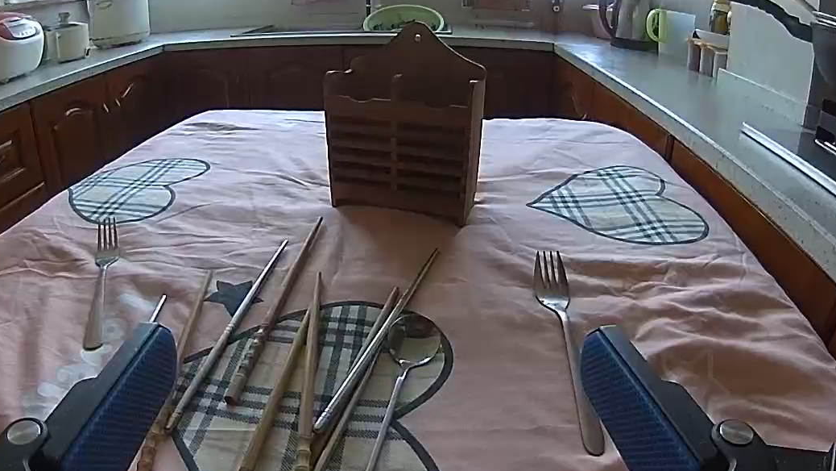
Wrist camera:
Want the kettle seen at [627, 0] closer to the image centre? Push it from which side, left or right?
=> Right
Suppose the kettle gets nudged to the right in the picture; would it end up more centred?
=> No
